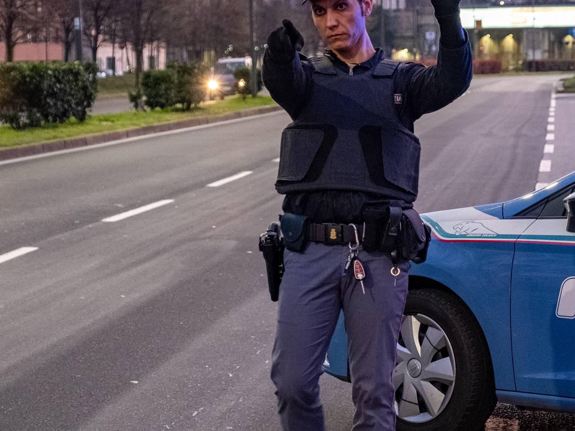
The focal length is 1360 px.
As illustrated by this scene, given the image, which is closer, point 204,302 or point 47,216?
point 204,302

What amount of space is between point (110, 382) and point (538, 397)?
2.38m

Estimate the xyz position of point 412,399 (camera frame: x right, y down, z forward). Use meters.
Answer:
(0.50, 0.74, 5.46)

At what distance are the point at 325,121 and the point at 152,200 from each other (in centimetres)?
1099

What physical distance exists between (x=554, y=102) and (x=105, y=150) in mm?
22255

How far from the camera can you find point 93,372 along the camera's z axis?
6.91 meters

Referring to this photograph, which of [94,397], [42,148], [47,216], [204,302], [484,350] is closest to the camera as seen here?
[484,350]

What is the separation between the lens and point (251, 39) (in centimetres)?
4723

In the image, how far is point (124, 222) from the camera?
13.0 metres

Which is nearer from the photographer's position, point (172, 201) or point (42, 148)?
point (172, 201)

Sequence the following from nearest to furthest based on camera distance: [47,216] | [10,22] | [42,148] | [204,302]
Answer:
[204,302]
[47,216]
[42,148]
[10,22]

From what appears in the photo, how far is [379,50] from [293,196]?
1.90 ft

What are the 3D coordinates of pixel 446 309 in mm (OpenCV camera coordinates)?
(626, 369, 5359)

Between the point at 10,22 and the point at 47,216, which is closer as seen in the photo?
the point at 47,216

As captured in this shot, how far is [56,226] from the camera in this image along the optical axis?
41.8 ft

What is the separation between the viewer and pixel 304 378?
13.9 feet

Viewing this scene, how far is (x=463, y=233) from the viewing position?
5426mm

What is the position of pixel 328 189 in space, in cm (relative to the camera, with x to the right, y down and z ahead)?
(13, -8, 419)

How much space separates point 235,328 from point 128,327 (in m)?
0.63

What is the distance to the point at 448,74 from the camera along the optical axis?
13.6 ft

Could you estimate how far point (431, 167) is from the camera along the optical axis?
59.8ft

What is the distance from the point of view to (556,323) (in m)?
5.08

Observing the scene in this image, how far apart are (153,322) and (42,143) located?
15.0 meters
